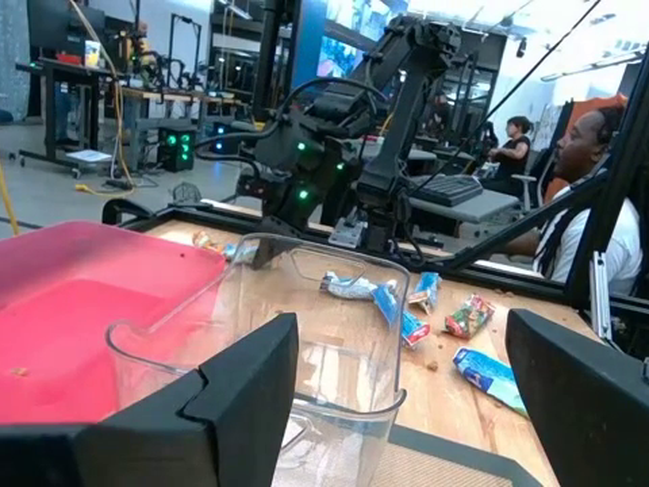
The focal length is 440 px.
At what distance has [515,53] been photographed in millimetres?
4391

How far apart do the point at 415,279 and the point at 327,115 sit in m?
0.31

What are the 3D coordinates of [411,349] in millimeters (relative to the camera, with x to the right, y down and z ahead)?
(101, 122, 494)

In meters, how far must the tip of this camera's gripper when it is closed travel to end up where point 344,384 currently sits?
0.32

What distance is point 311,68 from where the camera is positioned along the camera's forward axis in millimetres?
1200

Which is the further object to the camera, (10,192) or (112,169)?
(112,169)

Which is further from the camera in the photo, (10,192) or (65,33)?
(65,33)

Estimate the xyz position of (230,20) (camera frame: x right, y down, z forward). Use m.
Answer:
(-1.035, -2.483, 4.985)

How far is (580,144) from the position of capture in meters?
1.24

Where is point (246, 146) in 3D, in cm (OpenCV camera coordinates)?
(-9.5, -12.1, 55.7)

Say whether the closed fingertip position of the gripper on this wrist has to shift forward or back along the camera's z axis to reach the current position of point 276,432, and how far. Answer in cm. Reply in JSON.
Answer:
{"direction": "back", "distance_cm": 2.1}

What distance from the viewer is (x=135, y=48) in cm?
424.4

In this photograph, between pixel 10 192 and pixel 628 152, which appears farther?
pixel 10 192

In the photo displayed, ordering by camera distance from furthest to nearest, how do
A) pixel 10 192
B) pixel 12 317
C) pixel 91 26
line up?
pixel 91 26, pixel 10 192, pixel 12 317

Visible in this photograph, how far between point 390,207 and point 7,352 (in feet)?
1.80

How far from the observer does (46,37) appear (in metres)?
3.72

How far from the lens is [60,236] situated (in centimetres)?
48.7

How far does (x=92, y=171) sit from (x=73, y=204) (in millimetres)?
852

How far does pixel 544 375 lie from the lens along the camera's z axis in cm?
8.4

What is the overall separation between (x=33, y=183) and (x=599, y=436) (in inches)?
161.39

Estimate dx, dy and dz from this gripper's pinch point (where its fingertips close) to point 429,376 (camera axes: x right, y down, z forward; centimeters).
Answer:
(9.0, 11.8, 33.8)

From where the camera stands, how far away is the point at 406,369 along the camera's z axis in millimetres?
451

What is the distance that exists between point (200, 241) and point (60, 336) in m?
0.31

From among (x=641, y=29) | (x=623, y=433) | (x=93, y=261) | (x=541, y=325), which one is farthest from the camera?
(x=641, y=29)

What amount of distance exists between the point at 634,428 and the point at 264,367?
0.06m

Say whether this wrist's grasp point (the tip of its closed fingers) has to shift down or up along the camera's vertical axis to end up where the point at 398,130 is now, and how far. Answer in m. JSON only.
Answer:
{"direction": "up", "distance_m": 0.206}

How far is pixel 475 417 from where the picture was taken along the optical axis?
39.1cm
